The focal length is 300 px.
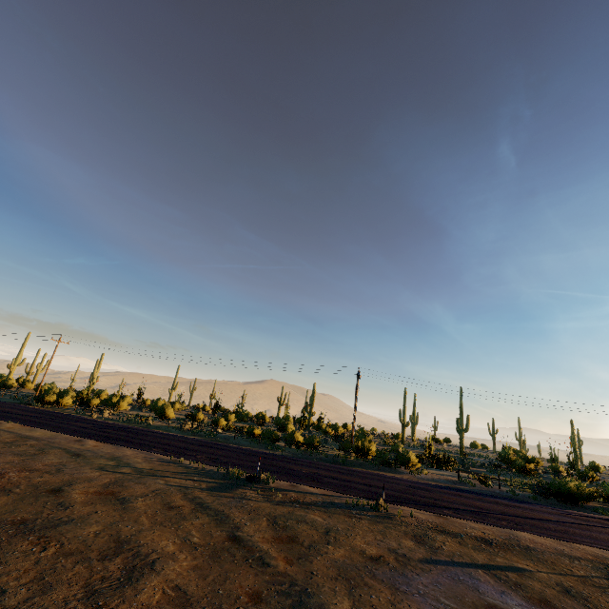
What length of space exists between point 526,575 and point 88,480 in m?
16.3

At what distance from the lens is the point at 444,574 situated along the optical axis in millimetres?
8961

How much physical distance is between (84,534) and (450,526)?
13.5 m

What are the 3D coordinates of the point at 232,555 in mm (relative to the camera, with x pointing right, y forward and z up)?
(-1974, 8367, -6890)

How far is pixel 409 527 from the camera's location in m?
12.2

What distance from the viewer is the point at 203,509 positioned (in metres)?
11.3

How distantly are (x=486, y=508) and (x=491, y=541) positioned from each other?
6006mm

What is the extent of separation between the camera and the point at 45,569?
6668 mm

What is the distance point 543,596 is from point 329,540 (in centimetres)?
608

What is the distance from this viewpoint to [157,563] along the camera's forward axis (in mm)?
7422

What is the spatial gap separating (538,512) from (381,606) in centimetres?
1688

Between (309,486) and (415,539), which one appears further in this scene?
(309,486)

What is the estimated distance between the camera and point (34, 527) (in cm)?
833

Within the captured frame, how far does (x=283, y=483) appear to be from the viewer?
16.0m

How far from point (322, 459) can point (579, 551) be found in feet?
54.4

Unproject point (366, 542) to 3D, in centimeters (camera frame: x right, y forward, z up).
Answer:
(211, 1033, -808)

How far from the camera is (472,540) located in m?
11.7

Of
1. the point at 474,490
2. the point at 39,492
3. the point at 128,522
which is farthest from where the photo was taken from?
the point at 474,490

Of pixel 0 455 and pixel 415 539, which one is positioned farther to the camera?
pixel 0 455

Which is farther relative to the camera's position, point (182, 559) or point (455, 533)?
point (455, 533)

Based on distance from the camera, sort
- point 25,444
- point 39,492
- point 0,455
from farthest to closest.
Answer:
point 25,444 → point 0,455 → point 39,492

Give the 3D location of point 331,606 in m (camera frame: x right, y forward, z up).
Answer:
(0.60, 6.73, -6.68)

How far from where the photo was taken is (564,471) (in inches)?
1545
